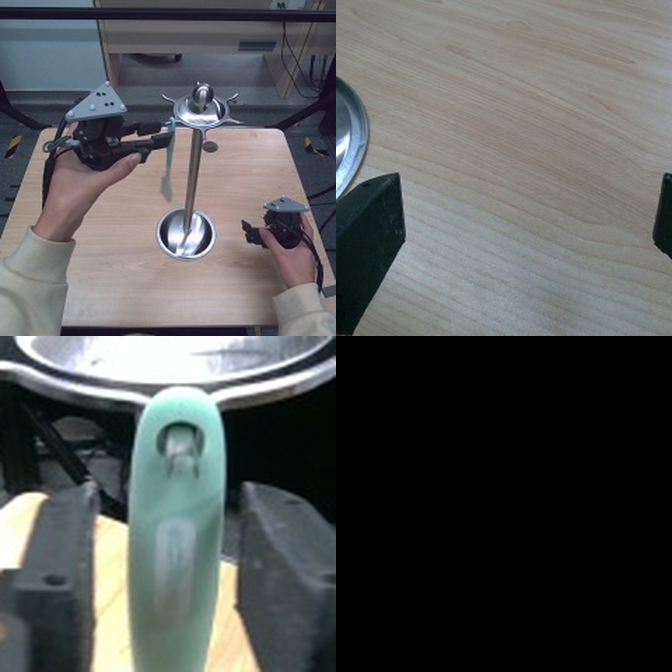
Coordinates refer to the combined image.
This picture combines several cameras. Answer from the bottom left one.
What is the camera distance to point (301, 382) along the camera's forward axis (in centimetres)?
11.7

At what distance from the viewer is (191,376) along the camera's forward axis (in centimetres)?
11.4

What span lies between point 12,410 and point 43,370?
1528 millimetres

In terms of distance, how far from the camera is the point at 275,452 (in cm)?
151.5

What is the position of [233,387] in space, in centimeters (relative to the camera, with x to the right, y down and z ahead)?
(1.2, -2.1, 11.3)

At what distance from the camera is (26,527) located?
686 mm

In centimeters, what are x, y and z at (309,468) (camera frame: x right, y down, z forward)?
(33.4, -8.4, 149.8)

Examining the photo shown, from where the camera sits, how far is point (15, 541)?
66.8 cm

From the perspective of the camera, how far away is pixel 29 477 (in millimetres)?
1742

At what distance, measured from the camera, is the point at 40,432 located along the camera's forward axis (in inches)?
63.71

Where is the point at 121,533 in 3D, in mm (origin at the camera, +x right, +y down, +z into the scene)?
(-54, 33, 685)

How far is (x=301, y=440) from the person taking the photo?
1465mm

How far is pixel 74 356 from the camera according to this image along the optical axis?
121mm
